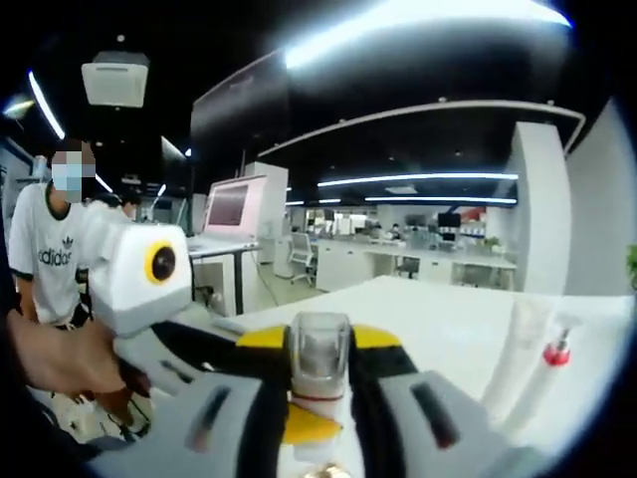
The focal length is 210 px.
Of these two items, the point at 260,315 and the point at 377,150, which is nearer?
the point at 260,315

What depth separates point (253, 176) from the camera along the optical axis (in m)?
0.715

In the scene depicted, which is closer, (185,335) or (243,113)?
(185,335)

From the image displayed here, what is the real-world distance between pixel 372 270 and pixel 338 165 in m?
2.805

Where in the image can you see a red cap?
[556,357]

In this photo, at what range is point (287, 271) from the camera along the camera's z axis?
3832 mm

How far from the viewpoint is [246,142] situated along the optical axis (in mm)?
638

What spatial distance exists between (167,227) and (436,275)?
243.2 centimetres

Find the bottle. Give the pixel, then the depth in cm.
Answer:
(318, 363), 8.6 cm

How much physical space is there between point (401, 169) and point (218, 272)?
4213mm

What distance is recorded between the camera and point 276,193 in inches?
190.62

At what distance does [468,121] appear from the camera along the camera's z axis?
6.792 ft

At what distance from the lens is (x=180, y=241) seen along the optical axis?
0.387ft

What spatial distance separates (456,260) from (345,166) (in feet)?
11.283

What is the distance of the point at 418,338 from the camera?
1.339 ft

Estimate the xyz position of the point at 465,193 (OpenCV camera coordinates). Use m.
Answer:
(3.674, -1.056, 4.176)

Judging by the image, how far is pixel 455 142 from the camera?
8.960ft

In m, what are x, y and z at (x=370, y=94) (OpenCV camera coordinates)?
(0.683, -1.824, 2.172)

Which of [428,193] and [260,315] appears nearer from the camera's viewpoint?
[260,315]
